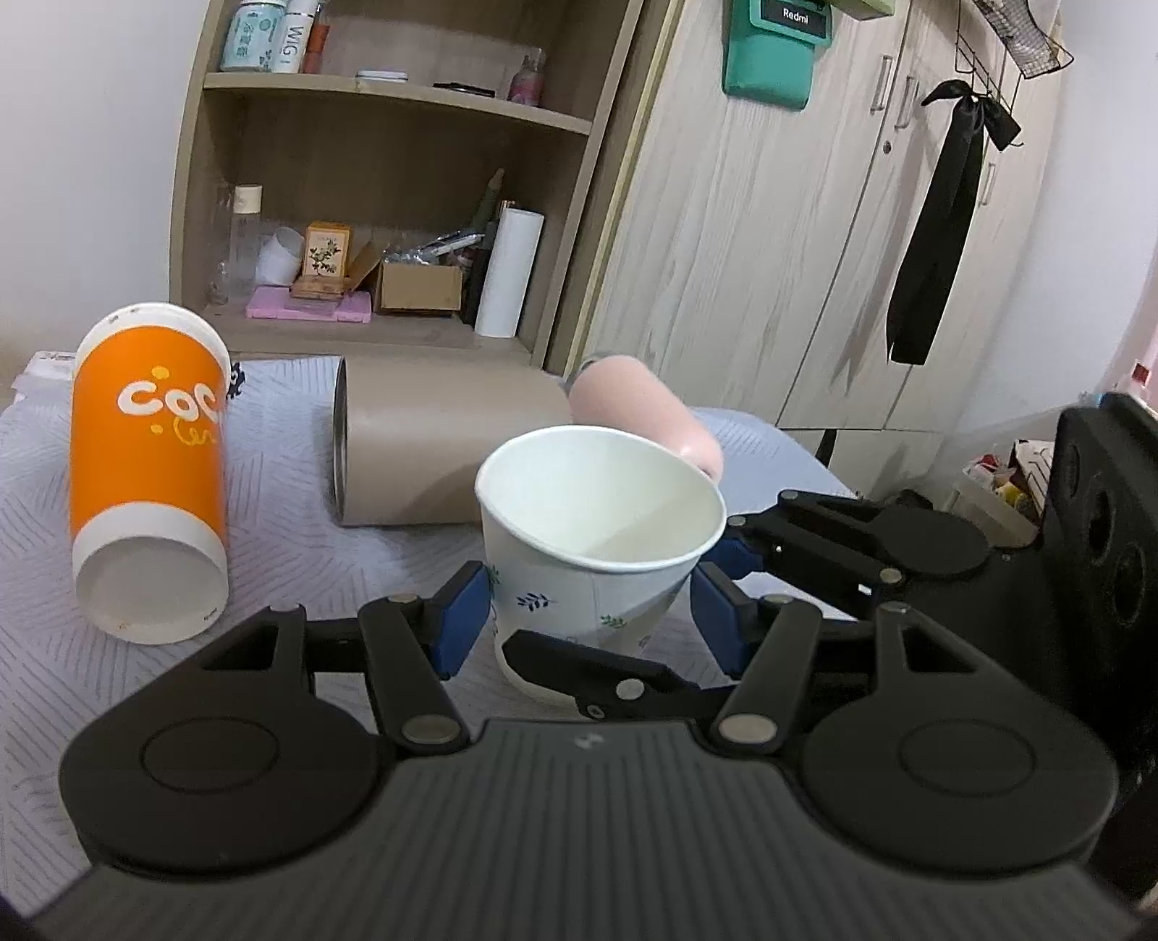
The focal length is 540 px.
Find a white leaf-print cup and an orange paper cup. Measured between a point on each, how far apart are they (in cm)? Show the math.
White leaf-print cup: at (597, 524), depth ≈ 17.2 cm
Orange paper cup: at (150, 573), depth ≈ 12.6 cm
Gap across the image ≈ 14.2 cm
Depth gap = 17.2 - 12.6 = 4.6 cm
Distance = sqrt(gap across the image^2 + depth gap^2) = sqrt(14.2^2 + 4.6^2) = 14.9 cm
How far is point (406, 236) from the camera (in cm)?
78.9
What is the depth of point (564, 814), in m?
0.046
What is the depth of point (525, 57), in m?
0.691
